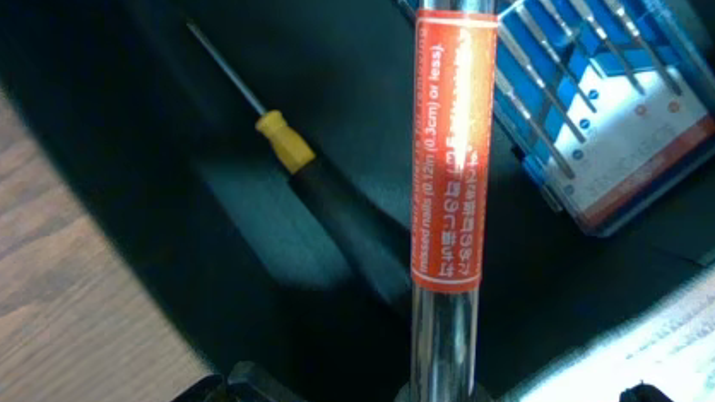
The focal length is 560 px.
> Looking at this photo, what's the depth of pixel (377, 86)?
8.3 inches
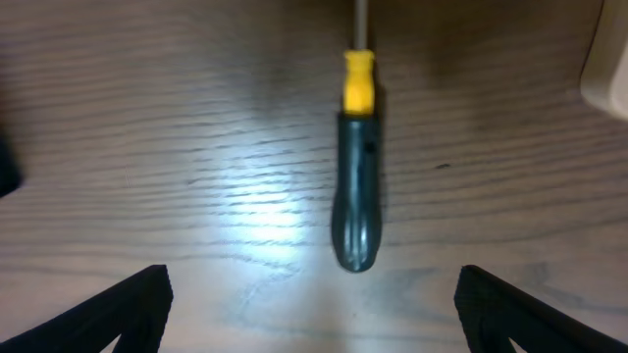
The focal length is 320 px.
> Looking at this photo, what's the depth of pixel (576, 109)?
5.1 inches
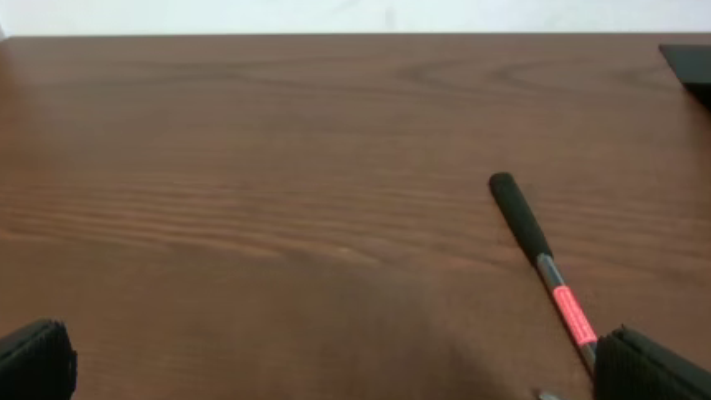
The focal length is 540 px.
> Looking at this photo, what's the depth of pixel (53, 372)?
3.6 inches
